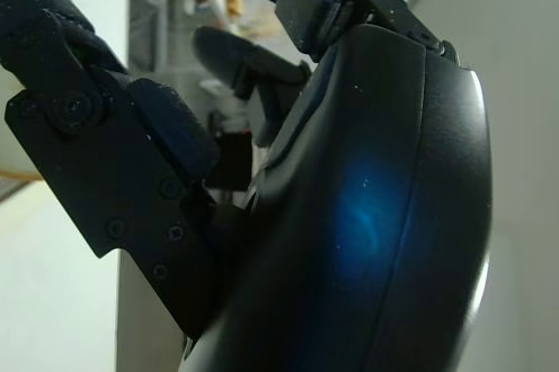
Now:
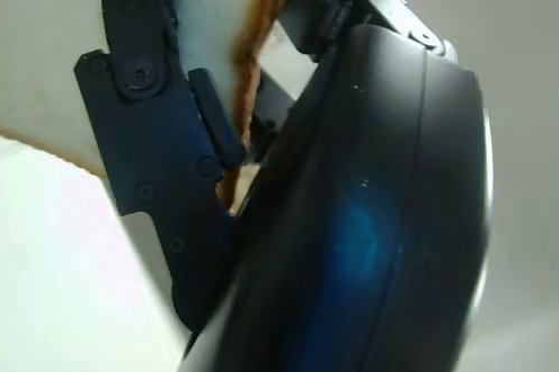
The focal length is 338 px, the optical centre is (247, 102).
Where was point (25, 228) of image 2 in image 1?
[51, 257]
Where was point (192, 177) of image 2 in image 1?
moved
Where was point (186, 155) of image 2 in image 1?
moved
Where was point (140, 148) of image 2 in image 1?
moved
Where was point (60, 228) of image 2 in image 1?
[74, 268]
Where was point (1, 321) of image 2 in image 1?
[1, 332]
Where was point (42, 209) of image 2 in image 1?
[69, 245]
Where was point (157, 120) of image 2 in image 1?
moved
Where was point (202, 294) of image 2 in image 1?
on the gripper
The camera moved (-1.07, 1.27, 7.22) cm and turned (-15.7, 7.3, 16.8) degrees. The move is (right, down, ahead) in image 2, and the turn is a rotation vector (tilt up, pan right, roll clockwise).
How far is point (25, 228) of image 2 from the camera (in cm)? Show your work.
In image 1: (51, 257)
Lens distortion: small
Without the rotation = (51, 257) rotated by (15.7, -7.3, -16.8) degrees = (54, 216)
Disparity in x = 54 - 25 = 29 px
Pixels from centre = 54 - 247 = -193 px
Depth = (focal length · move right - pixels from centre · move ahead) / disparity = (338 · (-1.07) - (-193) · 7.22) / 29 = (-361.66 - (-1393.46)) / 29 = 1031.8 / 29 = 35.6 cm
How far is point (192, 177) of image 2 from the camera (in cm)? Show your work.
In image 1: it moved, so can't triangulate
Depth by eye ≈ 7.2 cm
